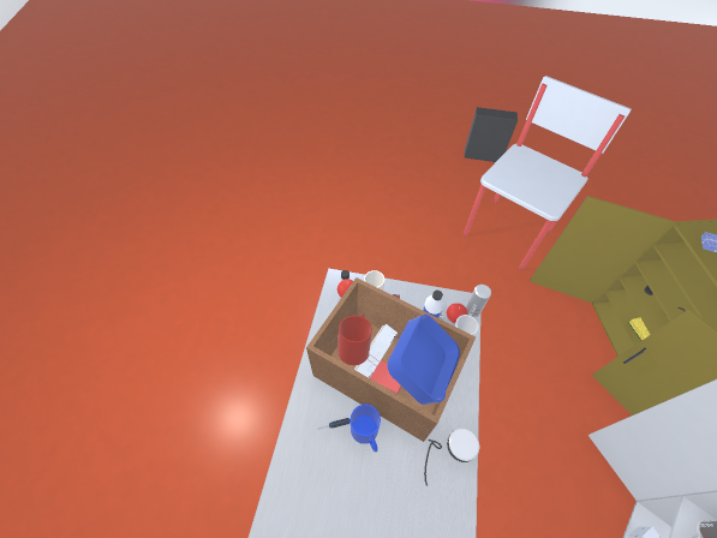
depth reading for the can at pixel (x=462, y=444)	1.07 meters
the bin at pixel (x=424, y=360) depth	1.03 meters
closer: the spot at (x=290, y=216) or the spot at (x=418, y=350)	the spot at (x=418, y=350)
the can at pixel (x=462, y=444) distance from the bin at pixel (x=424, y=360)	0.27 meters
